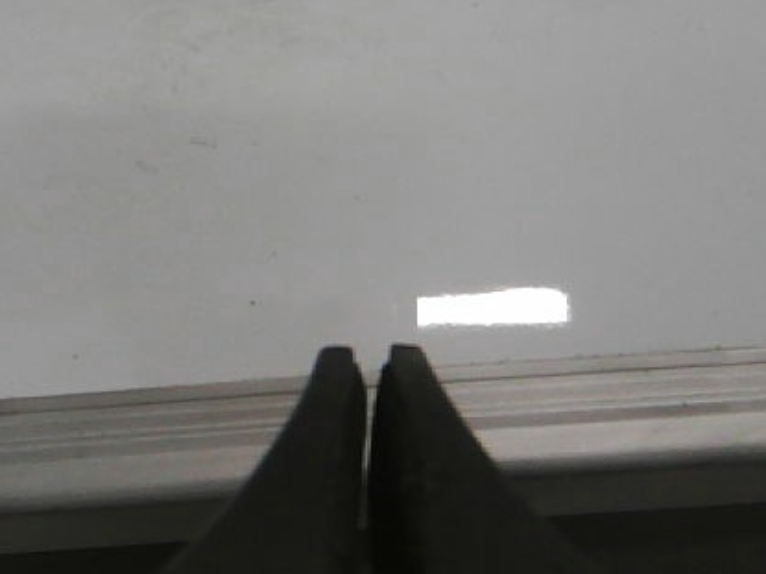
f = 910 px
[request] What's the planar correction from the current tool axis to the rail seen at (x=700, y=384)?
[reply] right by 65 mm, then down by 31 mm
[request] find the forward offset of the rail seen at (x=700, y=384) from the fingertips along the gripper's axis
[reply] 50 mm
